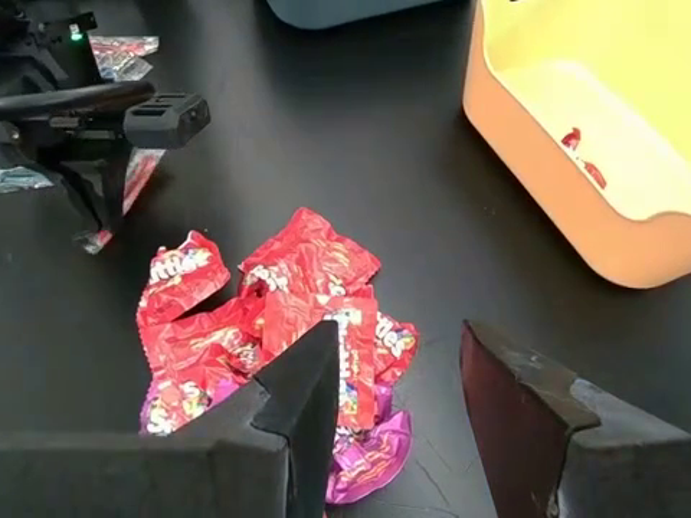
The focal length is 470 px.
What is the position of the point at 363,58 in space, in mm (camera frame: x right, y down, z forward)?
(18, -203, 473)

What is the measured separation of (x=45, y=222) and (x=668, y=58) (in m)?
0.55

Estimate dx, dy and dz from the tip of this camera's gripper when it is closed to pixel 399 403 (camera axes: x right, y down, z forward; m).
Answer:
(0.023, 0.076, 0.199)

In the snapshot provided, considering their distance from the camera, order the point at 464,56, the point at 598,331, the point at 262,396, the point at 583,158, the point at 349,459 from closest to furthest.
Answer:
the point at 262,396 < the point at 349,459 < the point at 598,331 < the point at 583,158 < the point at 464,56

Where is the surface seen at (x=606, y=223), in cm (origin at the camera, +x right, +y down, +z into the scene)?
(18.2, -2.5, 32.1)

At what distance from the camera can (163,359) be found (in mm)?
300

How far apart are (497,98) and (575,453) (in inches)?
14.15

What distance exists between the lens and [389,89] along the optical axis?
1.484 ft

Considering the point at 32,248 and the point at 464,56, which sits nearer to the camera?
the point at 32,248

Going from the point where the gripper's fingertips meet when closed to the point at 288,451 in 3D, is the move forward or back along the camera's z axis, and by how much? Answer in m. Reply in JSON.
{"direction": "back", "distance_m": 0.049}

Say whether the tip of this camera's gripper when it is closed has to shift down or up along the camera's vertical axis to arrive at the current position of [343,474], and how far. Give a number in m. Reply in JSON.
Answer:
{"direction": "down", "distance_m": 0.102}

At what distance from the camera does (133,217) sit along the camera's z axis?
371 millimetres

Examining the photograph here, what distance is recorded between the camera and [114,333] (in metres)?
0.32

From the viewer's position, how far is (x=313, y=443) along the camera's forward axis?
76 millimetres

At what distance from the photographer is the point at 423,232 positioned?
1.225 feet

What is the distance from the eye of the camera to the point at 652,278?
0.33 meters

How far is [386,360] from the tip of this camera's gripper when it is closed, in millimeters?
198

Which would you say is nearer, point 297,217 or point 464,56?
point 297,217

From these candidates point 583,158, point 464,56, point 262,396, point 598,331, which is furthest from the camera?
point 464,56

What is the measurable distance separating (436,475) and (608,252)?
0.20 meters

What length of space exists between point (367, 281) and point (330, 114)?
17.4 cm

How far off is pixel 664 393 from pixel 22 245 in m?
0.48

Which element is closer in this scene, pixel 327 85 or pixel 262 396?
pixel 262 396

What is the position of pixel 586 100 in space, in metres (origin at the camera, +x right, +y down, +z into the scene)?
(0.237, -0.157, 0.456)

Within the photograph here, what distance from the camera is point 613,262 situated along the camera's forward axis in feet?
1.11

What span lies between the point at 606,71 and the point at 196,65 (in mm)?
405

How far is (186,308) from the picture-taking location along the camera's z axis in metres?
0.30
